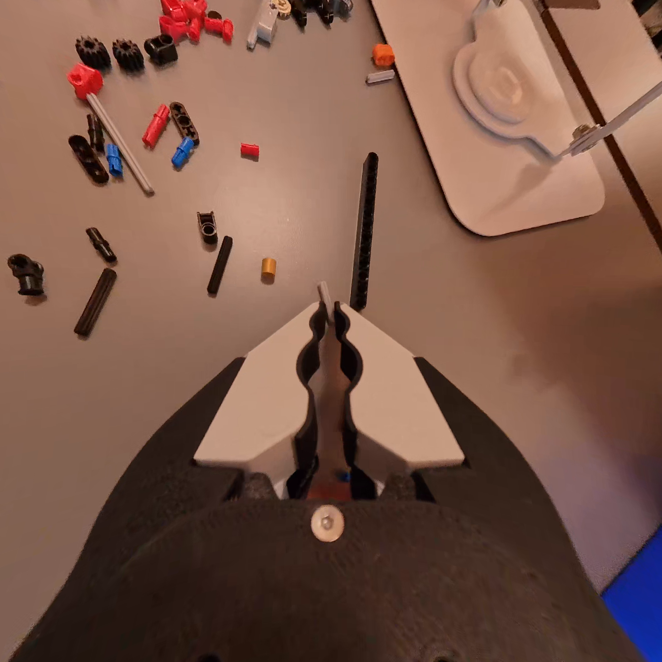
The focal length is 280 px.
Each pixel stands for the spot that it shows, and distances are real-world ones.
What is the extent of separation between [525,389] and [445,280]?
89 millimetres

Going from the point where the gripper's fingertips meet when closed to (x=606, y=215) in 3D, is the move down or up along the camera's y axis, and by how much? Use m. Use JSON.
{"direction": "up", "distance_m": 0.085}

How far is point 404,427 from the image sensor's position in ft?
0.234

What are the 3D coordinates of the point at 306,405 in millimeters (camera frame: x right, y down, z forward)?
(-7, 21, 77)

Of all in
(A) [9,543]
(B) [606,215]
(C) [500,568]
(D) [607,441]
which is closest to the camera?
(C) [500,568]

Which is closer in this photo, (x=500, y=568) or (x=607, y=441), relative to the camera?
(x=500, y=568)

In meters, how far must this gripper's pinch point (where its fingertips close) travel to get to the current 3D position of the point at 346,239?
0.044

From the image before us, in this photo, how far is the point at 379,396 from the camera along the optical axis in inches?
3.15

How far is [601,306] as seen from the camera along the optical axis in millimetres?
218

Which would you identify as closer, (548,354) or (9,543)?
(9,543)

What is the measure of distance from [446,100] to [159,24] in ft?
0.625

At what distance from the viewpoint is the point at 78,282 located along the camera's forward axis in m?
0.125

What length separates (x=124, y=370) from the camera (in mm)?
124

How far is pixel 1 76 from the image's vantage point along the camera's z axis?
13.1cm

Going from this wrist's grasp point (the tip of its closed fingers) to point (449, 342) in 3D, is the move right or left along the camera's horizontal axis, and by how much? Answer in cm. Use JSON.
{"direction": "right", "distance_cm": 7.4}

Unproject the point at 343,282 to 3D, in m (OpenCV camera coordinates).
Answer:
(0.007, -0.028, 0.162)

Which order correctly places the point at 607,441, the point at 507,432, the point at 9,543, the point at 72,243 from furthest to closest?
the point at 607,441, the point at 507,432, the point at 72,243, the point at 9,543

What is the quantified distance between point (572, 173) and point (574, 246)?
0.064 metres

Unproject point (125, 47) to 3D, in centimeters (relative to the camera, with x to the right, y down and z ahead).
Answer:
(-10.6, -14.7, 14.4)

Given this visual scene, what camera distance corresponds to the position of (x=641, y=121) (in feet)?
0.934

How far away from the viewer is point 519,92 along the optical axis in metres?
0.218

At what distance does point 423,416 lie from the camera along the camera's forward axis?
7.4cm

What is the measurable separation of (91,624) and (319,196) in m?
0.180

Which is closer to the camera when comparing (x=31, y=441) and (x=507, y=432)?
(x=31, y=441)

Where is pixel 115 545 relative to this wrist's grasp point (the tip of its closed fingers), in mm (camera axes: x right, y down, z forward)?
(-39, 53, -103)

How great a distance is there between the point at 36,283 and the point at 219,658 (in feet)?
0.492

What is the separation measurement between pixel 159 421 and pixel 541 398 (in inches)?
8.90
